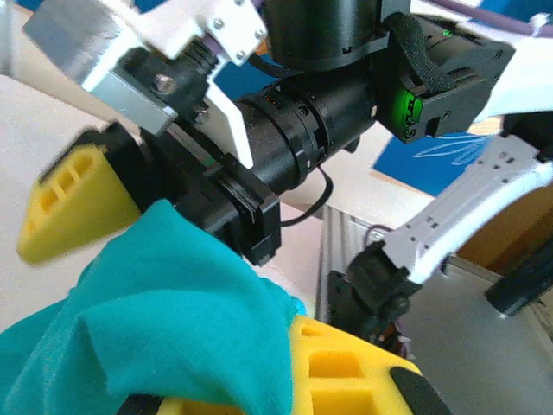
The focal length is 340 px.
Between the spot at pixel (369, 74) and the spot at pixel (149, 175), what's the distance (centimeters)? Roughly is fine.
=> approx. 14cm
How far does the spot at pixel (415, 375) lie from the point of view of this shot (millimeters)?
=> approx. 62mm
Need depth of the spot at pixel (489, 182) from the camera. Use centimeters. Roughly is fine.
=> approx. 38cm
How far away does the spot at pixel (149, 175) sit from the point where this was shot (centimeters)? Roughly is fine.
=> approx. 18cm
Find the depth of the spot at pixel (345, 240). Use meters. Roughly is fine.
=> approx. 0.69m
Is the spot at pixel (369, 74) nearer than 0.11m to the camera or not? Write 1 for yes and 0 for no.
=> 0
